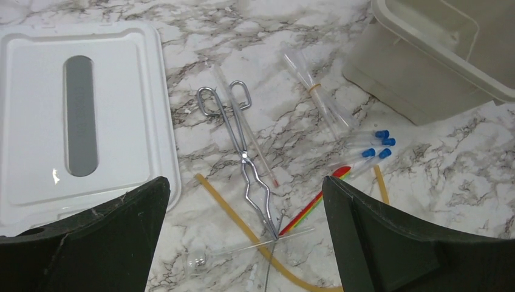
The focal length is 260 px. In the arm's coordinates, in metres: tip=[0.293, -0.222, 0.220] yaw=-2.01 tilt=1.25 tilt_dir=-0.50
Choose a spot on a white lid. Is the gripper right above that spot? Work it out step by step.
White lid: at (56, 133)
Going straight down, the gripper lands at: (225, 221)
Offset right in the picture ≈ -0.212 m
Offset up in the picture ≈ 0.098 m
Picture right, in the arm's axes = (cos(yaw), sin(yaw)) = (cos(-2.01), sin(-2.01)) = (-0.425, -0.905)
Picture up, in the arm's axes = (-sin(yaw), cos(yaw)) = (0.905, -0.425)
Move = offset right × picture right + offset up × picture up = -0.212 × (-0.425, -0.905) + 0.098 × (0.905, -0.425) = (0.179, 0.150) m
New position = tip + move = (0.293, -0.222) + (0.179, 0.150) = (0.472, -0.072) m
Length of the move = √(0.179² + 0.150²) = 0.234 m
Lined up (within 0.02 m)? 0.234 ≥ 0.02, so no
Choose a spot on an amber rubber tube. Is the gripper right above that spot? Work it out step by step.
Amber rubber tube: at (290, 276)
Going straight down, the gripper lands at: (225, 221)
Offset right in the picture ≈ 0.084 m
Offset up in the picture ≈ -0.066 m
Picture right, in the arm's axes = (cos(yaw), sin(yaw)) = (cos(-2.01), sin(-2.01)) = (-0.425, -0.905)
Picture up, in the arm's axes = (-sin(yaw), cos(yaw)) = (0.905, -0.425)
Move = offset right × picture right + offset up × picture up = 0.084 × (-0.425, -0.905) + (-0.066) × (0.905, -0.425) = (-0.095, -0.048) m
New position = tip + move = (0.293, -0.222) + (-0.095, -0.048) = (0.198, -0.270) m
Length of the move = √((-0.095)² + (-0.048)²) = 0.106 m
Lined up (within 0.02 m)? 0.106 ≥ 0.02, so no
